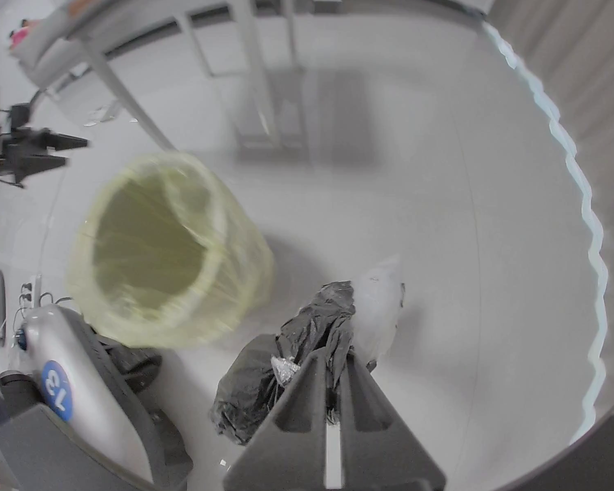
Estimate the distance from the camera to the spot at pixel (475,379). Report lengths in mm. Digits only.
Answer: 346
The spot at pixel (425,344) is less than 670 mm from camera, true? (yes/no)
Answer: yes
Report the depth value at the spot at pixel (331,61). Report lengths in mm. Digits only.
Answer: 602
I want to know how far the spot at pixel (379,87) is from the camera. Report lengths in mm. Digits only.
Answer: 556
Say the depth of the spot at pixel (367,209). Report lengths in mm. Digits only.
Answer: 461
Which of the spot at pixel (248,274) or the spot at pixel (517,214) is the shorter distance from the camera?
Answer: spot at pixel (248,274)
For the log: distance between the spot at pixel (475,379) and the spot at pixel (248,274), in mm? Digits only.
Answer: 541
